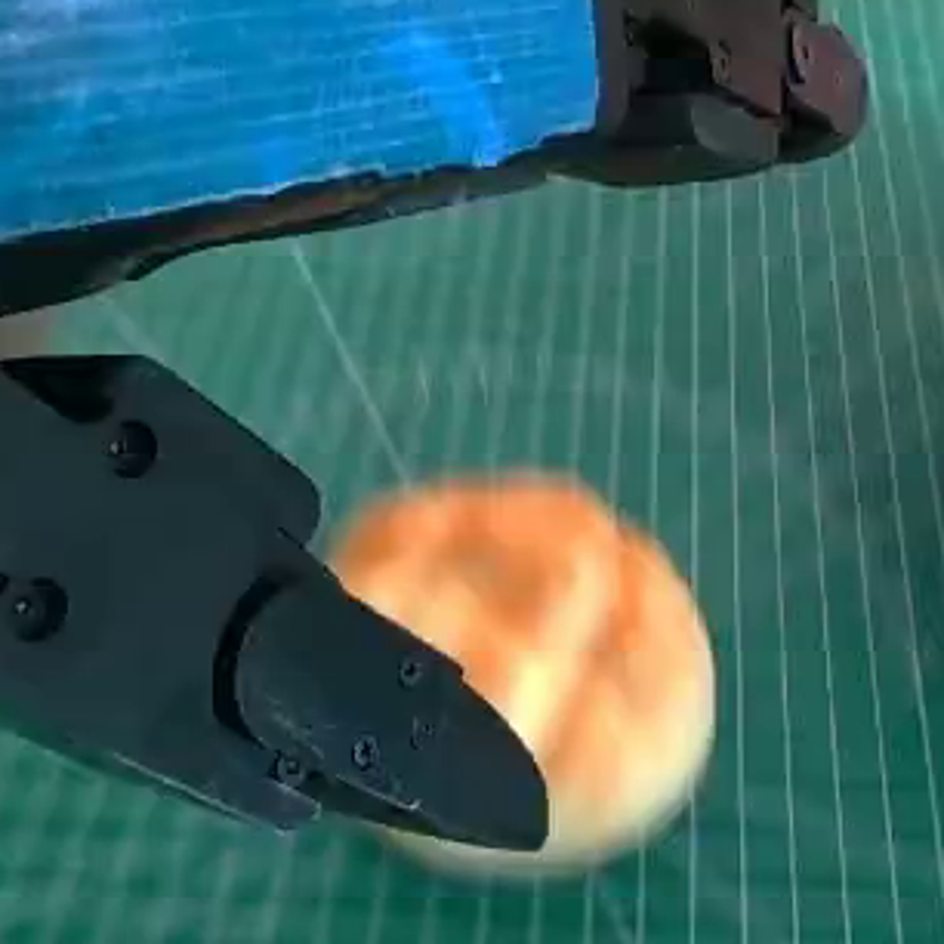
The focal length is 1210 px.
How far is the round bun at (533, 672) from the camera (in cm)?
21.3
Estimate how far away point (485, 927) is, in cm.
21.7
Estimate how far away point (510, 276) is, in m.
0.33
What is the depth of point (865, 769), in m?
0.24
